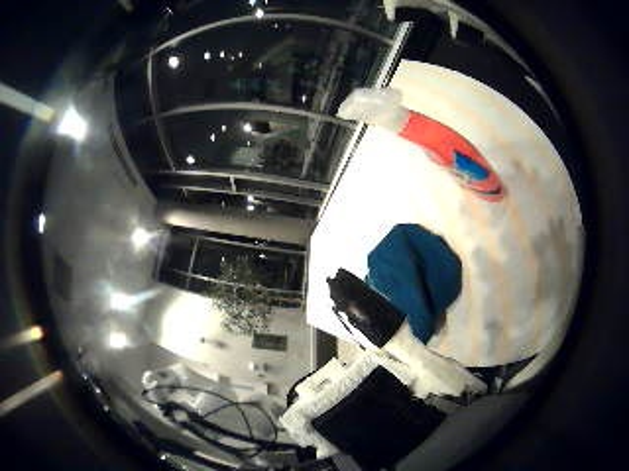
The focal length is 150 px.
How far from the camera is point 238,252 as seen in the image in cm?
396.3

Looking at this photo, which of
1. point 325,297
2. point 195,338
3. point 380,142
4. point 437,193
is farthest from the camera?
point 195,338

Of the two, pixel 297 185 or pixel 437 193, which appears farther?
pixel 297 185

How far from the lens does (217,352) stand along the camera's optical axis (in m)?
2.211

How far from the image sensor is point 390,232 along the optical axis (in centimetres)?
34.7

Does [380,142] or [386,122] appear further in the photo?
[380,142]

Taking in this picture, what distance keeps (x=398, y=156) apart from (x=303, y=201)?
2810mm

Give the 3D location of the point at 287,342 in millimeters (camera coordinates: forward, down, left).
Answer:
(2780, 2422, 547)

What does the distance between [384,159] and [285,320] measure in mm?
3550

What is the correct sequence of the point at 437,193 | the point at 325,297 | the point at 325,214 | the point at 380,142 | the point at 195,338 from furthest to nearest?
the point at 195,338 > the point at 325,214 > the point at 325,297 > the point at 380,142 > the point at 437,193

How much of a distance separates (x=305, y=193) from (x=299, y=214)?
35.56 inches

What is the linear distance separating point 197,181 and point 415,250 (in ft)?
13.010

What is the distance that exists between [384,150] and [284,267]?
13.424 feet

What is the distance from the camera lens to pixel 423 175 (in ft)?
1.068

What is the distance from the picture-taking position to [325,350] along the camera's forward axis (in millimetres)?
2311

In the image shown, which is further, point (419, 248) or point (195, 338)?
point (195, 338)

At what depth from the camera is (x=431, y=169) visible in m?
0.298

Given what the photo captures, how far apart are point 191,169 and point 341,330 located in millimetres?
3441

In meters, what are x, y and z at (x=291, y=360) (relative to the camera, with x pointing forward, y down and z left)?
(2.567, 2.766, 0.454)

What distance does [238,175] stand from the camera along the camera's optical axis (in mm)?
2507

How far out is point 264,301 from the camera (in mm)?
2414

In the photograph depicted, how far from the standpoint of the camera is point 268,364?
2.393m

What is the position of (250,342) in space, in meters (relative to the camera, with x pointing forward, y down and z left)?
(2.570, 2.355, 1.328)
